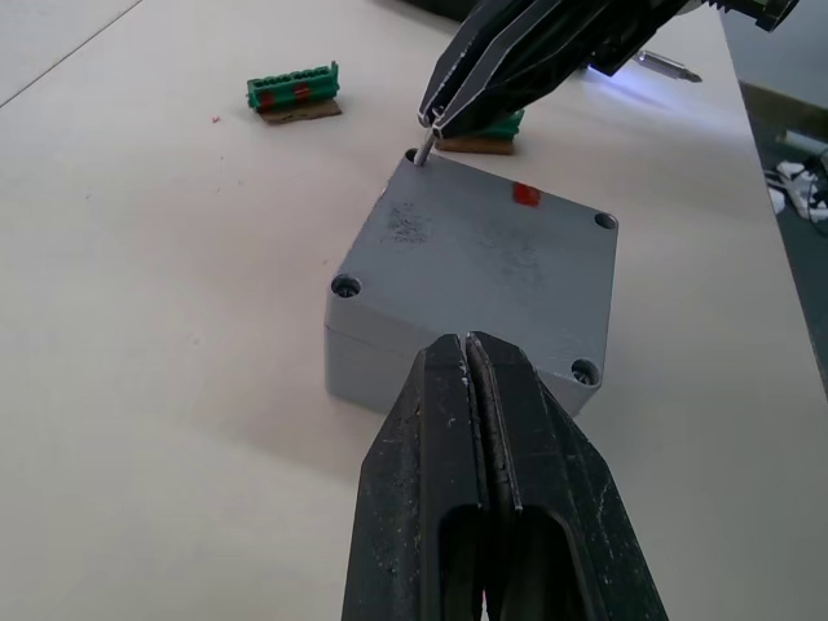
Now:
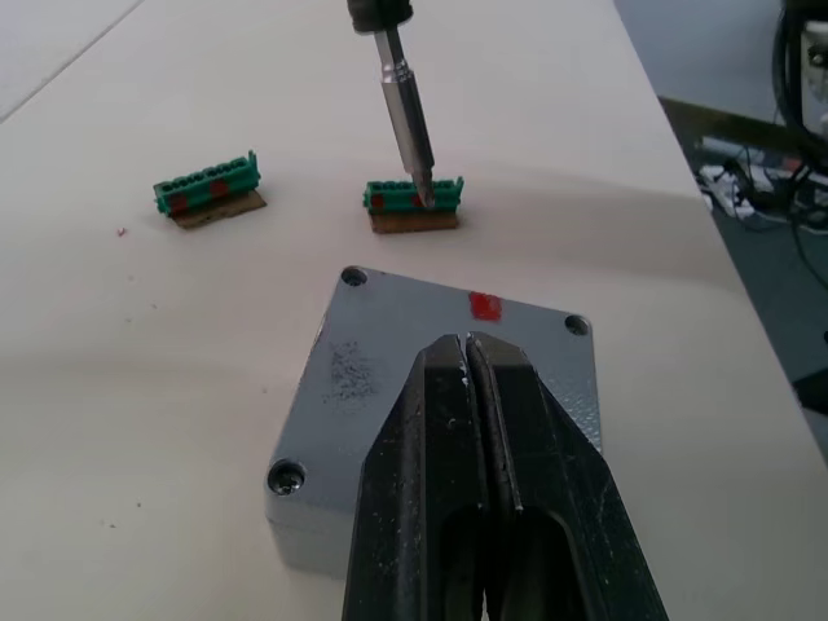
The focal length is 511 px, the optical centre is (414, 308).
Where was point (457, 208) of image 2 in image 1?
[514, 137]
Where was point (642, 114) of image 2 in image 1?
[712, 75]
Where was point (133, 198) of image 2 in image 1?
[226, 95]
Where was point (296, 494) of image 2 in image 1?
[354, 299]
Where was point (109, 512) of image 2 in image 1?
[193, 327]
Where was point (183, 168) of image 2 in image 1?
[271, 72]
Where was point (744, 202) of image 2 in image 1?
[820, 204]
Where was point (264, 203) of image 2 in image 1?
[340, 112]
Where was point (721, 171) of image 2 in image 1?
[800, 169]
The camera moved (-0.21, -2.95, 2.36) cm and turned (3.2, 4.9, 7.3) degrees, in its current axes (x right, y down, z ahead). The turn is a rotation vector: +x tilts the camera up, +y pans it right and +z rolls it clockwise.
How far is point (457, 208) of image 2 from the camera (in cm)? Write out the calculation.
Match in image 1: (514, 137)
Lens distortion: small
With the camera's turn undone = (514, 137) rotated by (-3.2, -4.9, -7.3) degrees = (448, 162)
Disparity in y = 162 − 208 = -46 px
Pixels from centre = 162 − 308 = -146 px
Depth = (focal length × move down − pixels from centre × move ahead) / disparity = (511 × (-2.95) − (-146) × 2.36) / (-46) = (-1507.45 − (-344.56)) / (-46) = -1162.89 / (-46) = 25.3 cm
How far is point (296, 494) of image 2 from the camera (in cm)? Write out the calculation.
Match in image 1: (354, 299)
Lens distortion: small
With the camera's turn undone = (354, 299) rotated by (-3.2, -4.9, -7.3) degrees = (310, 338)
Disparity in y = 338 − 494 = -156 px
Pixels from centre = 338 − 308 = 30 px
Depth = (focal length × move down − pixels from centre × move ahead) / disparity = (511 × (-2.95) − 30 × 2.36) / (-156) = (-1507.45 − 70.8) / (-156) = -1578.25 / (-156) = 10.1 cm
